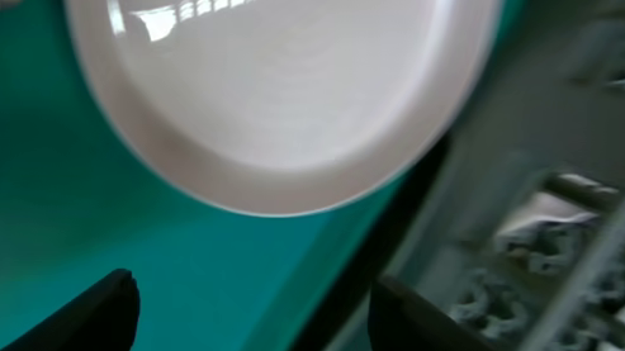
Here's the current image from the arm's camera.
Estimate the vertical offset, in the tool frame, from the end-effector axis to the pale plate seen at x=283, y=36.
3.8 cm up.
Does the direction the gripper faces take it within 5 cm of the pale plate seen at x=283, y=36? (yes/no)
Yes.
